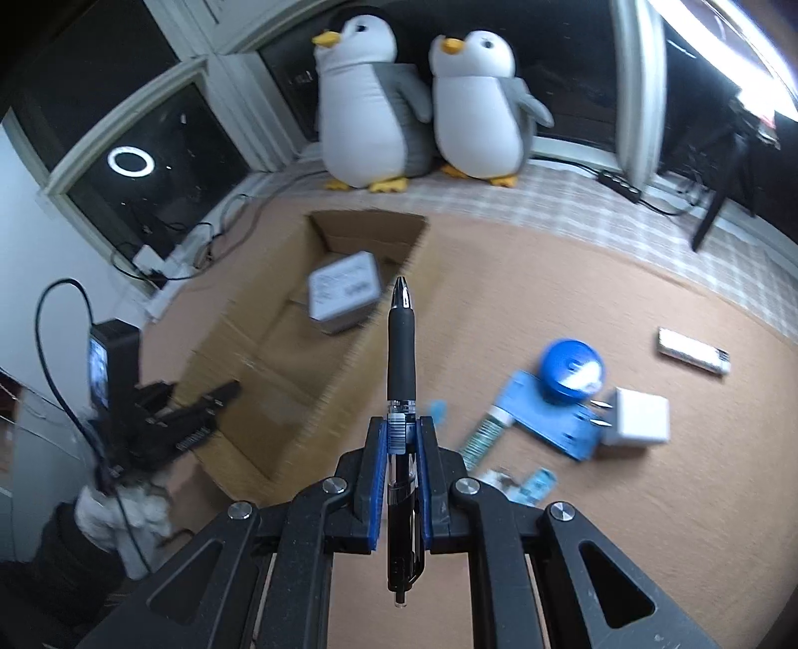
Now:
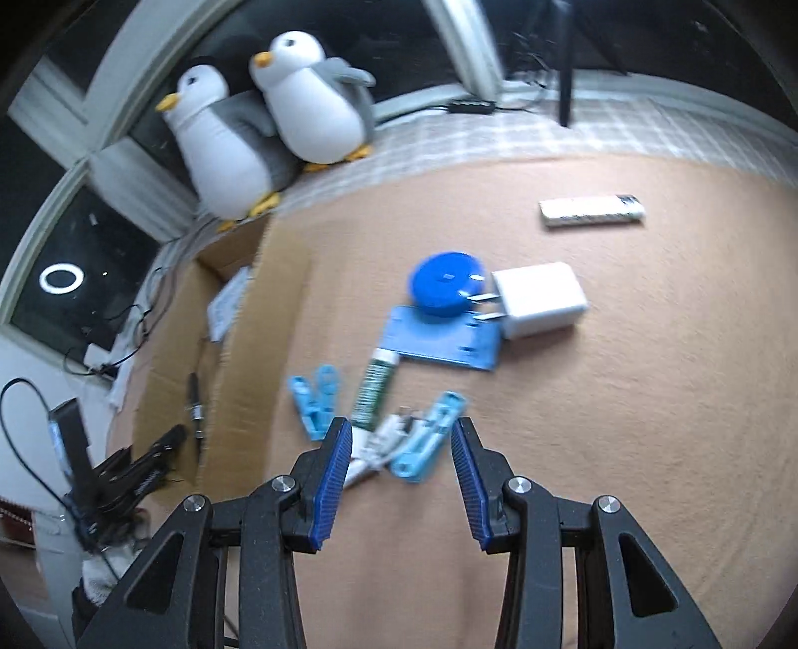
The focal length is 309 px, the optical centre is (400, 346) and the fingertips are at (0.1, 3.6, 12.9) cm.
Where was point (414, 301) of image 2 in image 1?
[539, 375]
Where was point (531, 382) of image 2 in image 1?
[604, 482]
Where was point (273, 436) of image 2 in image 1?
[351, 439]
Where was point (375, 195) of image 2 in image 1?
[515, 238]
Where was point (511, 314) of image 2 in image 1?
[618, 430]
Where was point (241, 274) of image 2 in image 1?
[360, 259]
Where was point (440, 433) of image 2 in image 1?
[531, 503]
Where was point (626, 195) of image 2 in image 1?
[722, 350]
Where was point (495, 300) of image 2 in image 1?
[608, 409]
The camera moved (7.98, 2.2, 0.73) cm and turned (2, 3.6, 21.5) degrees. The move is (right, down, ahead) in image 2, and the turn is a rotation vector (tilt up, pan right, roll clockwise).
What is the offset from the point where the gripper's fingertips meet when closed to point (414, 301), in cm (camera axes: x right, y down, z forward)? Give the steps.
In image 1: (539, 375)
Lens distortion: too large to triangulate
Depth by eye: about 19.9 cm
Right of the camera = (x - centre x) * depth / focal length = (414 - 400) * 19.9 / 309 = 0.9 cm
Down from the camera = (y - centre y) * depth / focal length = (301 - 346) * 19.9 / 309 = -2.9 cm
From the fingertips = (right, down, depth) - fingertips = (0.9, -2.9, 19.9) - (0.1, 3.6, 12.9) = (0.8, -6.5, 7.0) cm
Between the fingers? no
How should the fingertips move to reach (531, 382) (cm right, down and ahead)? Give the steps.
In image 1: (604, 482)
Lens distortion: too large to triangulate
Depth by eye: about 16.1 cm
Right of the camera: about 7.3 cm
Down from the camera: about 2.0 cm
From the fingertips = (right, down, depth) - fingertips = (7.3, 2.0, 16.1) - (0.1, 3.6, 12.9) = (7.2, -1.6, 3.2) cm
Between the fingers? no
